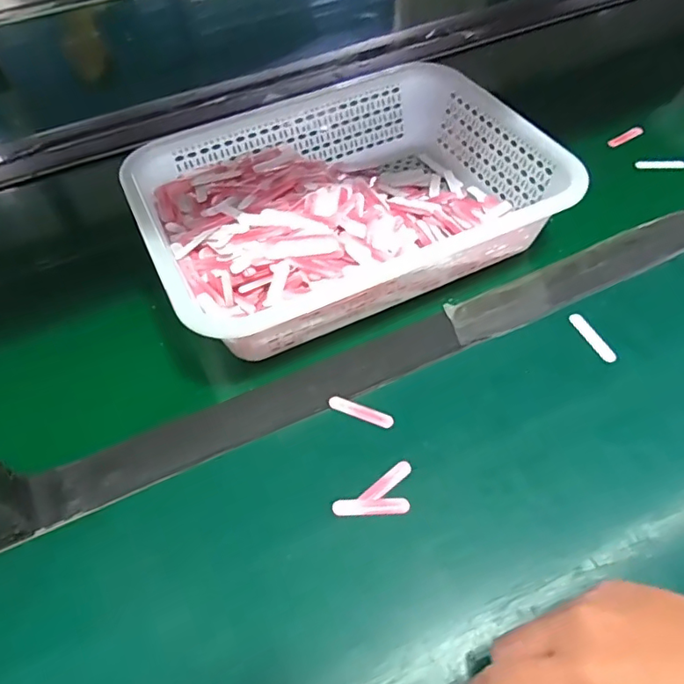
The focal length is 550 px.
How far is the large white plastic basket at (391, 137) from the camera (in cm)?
51.5
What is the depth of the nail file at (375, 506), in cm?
37.3
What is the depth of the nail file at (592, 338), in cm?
45.2
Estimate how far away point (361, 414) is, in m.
0.416
